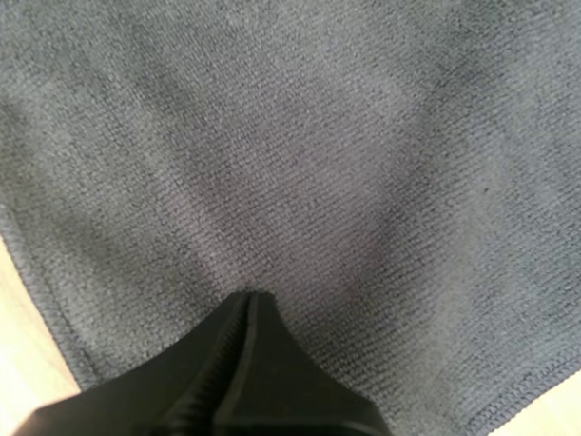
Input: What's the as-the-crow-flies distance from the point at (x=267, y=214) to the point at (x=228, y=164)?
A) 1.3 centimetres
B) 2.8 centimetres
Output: B
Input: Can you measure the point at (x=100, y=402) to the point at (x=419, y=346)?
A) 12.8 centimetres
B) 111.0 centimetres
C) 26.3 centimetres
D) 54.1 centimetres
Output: A
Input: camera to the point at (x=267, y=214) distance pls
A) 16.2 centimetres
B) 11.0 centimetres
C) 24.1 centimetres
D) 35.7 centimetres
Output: A
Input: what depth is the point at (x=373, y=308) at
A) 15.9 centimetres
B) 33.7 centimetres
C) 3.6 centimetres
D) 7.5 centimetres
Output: A
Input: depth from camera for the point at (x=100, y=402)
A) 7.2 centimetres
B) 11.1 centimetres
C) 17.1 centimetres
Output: A
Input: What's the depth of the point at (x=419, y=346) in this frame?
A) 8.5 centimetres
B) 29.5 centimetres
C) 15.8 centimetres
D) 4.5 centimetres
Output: C
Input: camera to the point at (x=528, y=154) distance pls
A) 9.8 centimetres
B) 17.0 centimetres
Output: B
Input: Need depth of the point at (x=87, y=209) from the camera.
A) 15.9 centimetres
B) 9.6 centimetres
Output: A
